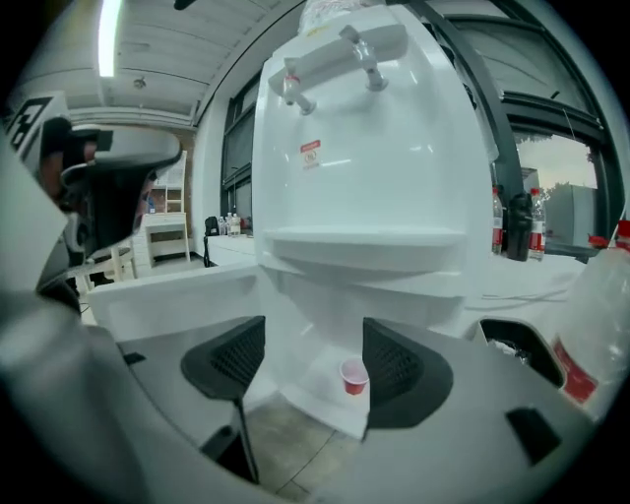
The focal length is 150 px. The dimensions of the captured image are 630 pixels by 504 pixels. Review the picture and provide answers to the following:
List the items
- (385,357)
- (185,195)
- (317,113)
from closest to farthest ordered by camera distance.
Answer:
1. (385,357)
2. (317,113)
3. (185,195)

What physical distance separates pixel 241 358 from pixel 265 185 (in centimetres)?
21.8

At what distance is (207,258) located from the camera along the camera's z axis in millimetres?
1573

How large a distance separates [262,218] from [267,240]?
0.037 metres

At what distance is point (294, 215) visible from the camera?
0.215 metres

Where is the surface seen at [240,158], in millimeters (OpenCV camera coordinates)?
(-845, -1018, 1463)

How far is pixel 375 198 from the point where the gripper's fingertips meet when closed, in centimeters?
13.8

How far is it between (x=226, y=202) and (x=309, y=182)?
6.965 ft

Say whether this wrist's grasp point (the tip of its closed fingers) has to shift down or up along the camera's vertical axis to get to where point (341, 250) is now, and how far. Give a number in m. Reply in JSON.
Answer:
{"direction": "up", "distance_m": 0.050}

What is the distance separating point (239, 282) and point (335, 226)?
166mm

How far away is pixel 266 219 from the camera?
0.719ft

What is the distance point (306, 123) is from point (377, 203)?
0.541 feet

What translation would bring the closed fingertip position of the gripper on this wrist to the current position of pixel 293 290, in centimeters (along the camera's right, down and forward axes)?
(-3.2, 3.0, 16.9)

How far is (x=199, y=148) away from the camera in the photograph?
5.798 ft

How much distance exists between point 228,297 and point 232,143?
2215 millimetres

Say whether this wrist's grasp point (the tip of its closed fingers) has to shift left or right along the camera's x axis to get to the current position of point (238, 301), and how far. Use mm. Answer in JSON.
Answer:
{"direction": "left", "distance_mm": 113}

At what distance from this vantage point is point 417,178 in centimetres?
12.4

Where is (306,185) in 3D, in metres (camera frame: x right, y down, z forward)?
(-0.011, -0.087, 0.199)

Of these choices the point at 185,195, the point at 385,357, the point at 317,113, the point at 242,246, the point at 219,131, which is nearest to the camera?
the point at 385,357

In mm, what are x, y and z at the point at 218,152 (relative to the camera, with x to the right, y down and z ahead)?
(-1347, -1338, 1661)

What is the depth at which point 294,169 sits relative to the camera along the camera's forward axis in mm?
206

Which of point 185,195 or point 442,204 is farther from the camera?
point 185,195

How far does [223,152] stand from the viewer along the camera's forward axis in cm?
170.5

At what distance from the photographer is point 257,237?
22.5 centimetres

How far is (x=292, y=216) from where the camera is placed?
8.54 inches

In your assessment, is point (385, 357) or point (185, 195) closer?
point (385, 357)

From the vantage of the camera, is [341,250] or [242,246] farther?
[242,246]
